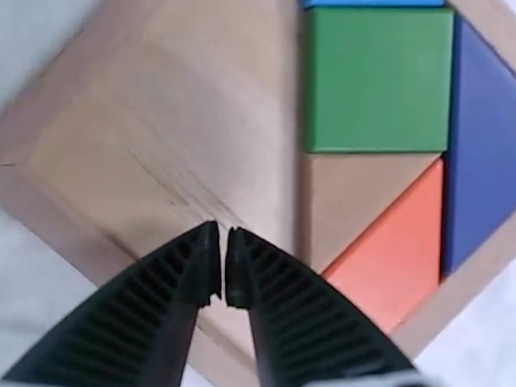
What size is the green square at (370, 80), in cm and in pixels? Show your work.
True span ≈ 3.5 cm
Endpoints: (306, 80), (449, 80)
Span in pixels = 449 - 306 = 143 px
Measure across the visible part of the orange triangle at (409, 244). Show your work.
True span ≈ 2.2 cm
Endpoints: (381, 216), (439, 274)
Span in pixels = sqrt((439 - 381)^2 + (274 - 216)^2) = 82 px
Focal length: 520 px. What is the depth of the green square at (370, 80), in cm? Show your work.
Depth = focal length * true span / span in pixels = 520 * 3.5 / 143 = 12.7 cm
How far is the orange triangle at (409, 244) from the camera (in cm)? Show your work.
Depth = focal length * true span / span in pixels = 520 * 2.2 / 82 = 14.0 cm
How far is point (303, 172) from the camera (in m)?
0.135
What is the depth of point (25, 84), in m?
0.131
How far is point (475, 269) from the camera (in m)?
0.136
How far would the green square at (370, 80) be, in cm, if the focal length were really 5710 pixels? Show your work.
Depth = focal length * true span / span in pixels = 5710 * 3.5 / 143 = 139.8 cm
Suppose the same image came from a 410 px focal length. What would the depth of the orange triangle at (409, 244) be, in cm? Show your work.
Depth = focal length * true span / span in pixels = 410 * 2.2 / 82 = 11.0 cm
